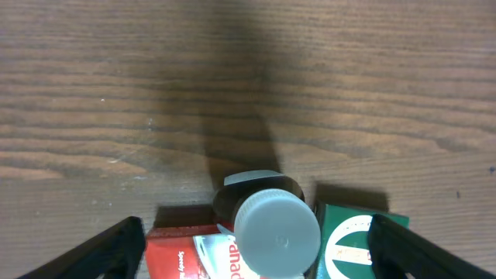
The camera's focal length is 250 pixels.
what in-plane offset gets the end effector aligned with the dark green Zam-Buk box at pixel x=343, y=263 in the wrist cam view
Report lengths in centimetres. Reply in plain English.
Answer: To point right at the dark green Zam-Buk box, I need to shift 6.6cm to the right and 8.2cm down.
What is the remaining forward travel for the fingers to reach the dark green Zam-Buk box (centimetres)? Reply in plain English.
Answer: The axial distance from the jaws to the dark green Zam-Buk box is 4.8cm.
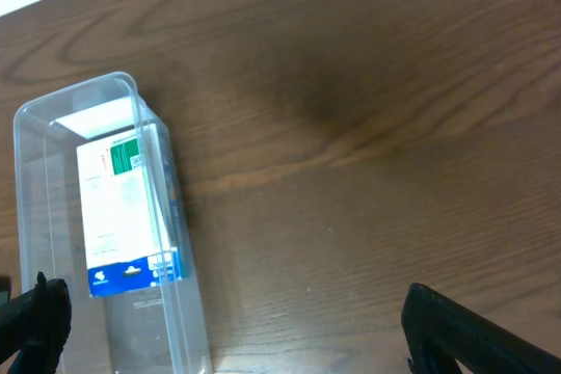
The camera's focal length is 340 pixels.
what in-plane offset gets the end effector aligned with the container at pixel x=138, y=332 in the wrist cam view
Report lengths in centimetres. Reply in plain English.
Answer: To point right at the container, I need to shift 10.6cm to the left and 22.3cm down.
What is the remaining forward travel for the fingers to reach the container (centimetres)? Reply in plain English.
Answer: The axial distance from the jaws to the container is 19.0cm.
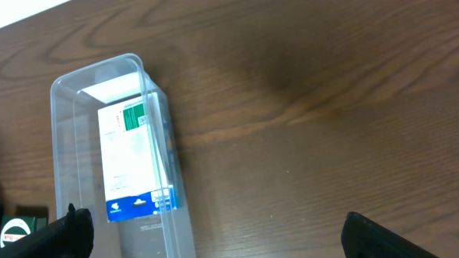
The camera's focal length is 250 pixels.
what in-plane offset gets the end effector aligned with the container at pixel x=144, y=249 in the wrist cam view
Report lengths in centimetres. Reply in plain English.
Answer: To point right at the container, I need to shift 10.6cm to the left and 22.3cm down.
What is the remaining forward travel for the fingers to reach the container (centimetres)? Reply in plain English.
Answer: The axial distance from the jaws to the container is 19.0cm.
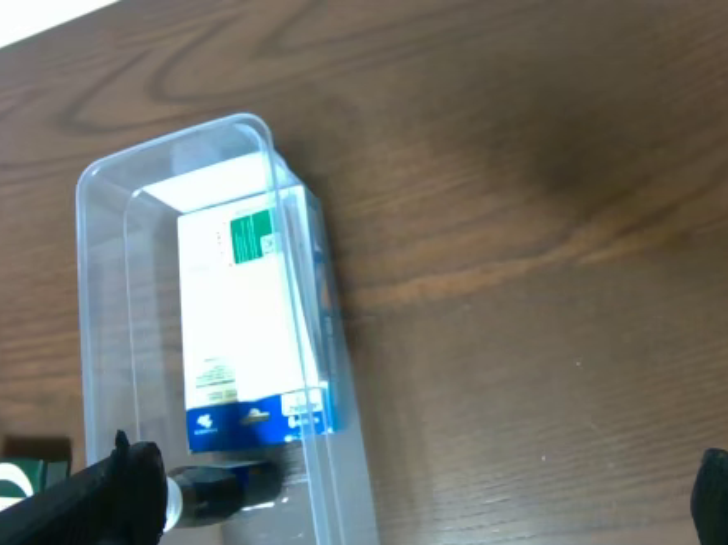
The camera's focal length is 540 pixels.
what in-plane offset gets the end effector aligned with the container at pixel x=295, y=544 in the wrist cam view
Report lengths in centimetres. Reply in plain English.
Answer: To point right at the container, I need to shift 9.0cm to the left and 22.9cm down.
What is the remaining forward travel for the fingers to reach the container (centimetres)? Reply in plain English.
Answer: The axial distance from the jaws to the container is 18.2cm.
